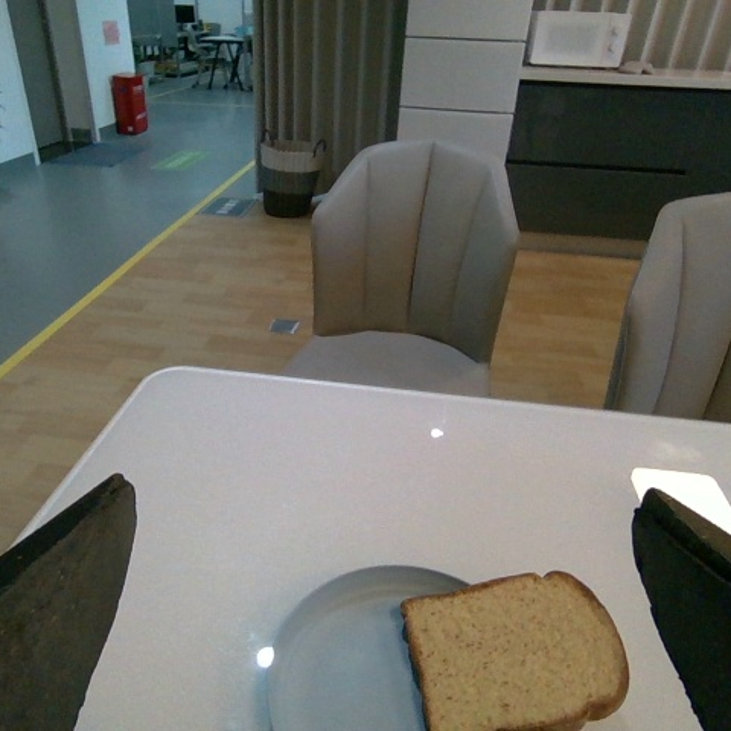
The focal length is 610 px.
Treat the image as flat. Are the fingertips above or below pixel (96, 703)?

above

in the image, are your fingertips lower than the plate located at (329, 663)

no

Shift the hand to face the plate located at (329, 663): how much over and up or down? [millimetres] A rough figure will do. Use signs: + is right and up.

[-6, -341]

